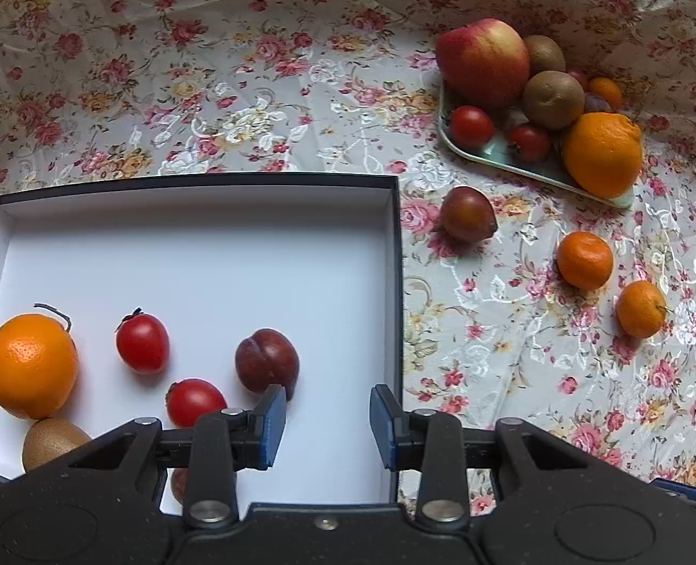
Tell me how far into the scene the box at (196,189) sits, measured from the camera.
a. 15 cm
b. 23 cm
b. 23 cm

Tell me how far into the scene the kiwi at (54,442) sits, measured from the camera.
a. 12 cm
b. 17 cm
b. 17 cm

Tell me how far into the scene pixel (550,0) sits, measured from the camera.
a. 40 cm
b. 24 cm
c. 15 cm
d. 9 cm
b. 24 cm

